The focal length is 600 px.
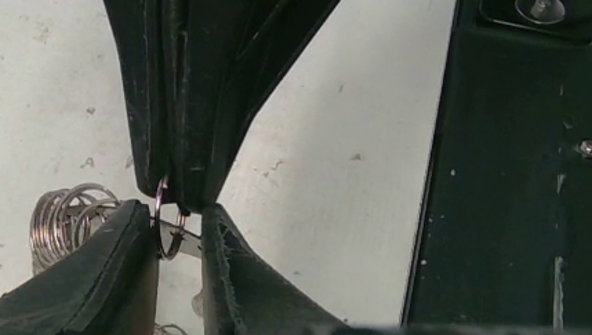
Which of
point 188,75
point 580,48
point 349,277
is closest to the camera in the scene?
point 188,75

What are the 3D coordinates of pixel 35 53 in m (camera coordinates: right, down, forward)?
(-0.167, -0.074, 0.361)

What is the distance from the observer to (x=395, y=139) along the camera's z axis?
349mm

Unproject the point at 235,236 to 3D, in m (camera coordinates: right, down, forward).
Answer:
(-0.012, 0.013, 0.115)

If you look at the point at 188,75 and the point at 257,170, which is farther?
the point at 257,170

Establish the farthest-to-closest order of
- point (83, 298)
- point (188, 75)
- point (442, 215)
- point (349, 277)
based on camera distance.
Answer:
1. point (442, 215)
2. point (349, 277)
3. point (188, 75)
4. point (83, 298)

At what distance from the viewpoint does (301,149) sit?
0.340 metres

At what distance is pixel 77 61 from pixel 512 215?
0.265 metres

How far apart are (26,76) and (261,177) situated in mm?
162

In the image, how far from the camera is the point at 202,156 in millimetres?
133

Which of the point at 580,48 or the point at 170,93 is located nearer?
the point at 170,93

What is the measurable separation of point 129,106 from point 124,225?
0.098 feet

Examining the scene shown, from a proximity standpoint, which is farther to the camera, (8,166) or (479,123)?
(479,123)

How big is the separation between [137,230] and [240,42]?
4.3 centimetres

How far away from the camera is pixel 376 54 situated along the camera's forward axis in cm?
38.3

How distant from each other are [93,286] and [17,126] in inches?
11.08

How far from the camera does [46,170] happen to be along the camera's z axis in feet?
1.037

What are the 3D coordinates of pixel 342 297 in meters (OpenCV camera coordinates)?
(0.021, 0.062, 0.296)

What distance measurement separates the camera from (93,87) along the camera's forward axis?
1.149 ft

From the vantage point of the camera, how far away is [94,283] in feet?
0.287

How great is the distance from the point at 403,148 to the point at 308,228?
2.95 inches

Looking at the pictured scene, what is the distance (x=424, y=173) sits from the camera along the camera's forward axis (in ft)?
1.113

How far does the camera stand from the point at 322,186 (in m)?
0.328
